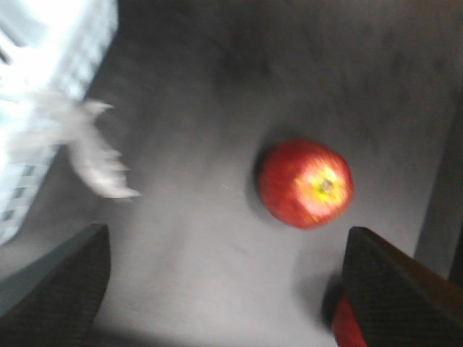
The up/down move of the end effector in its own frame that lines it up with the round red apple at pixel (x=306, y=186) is 5.0cm down.
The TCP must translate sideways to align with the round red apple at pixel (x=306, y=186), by 6.1cm to the right.
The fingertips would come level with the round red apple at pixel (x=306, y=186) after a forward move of 15.6cm.
